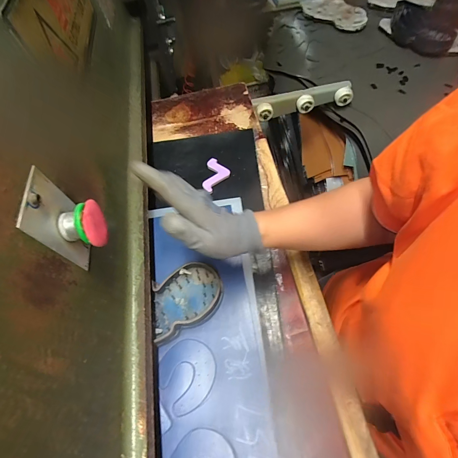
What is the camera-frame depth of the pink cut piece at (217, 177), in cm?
57.1
